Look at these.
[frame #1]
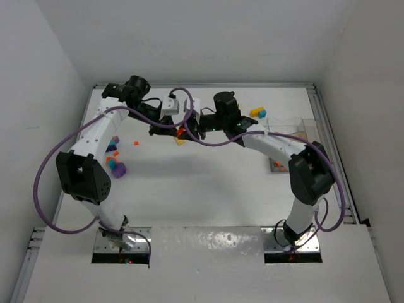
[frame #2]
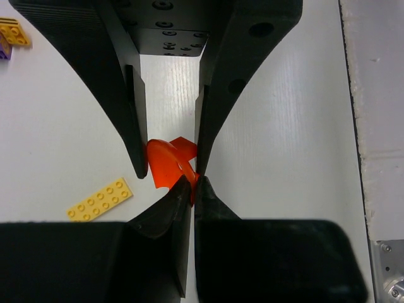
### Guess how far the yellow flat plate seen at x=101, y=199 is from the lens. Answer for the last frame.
36.4 cm

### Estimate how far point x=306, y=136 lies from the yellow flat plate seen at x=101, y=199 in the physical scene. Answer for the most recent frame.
33.0 cm

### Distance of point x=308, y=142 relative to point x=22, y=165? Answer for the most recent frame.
44.6 cm

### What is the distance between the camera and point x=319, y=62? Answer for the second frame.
40.4 cm

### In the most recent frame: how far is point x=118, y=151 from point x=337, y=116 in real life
35.1 cm

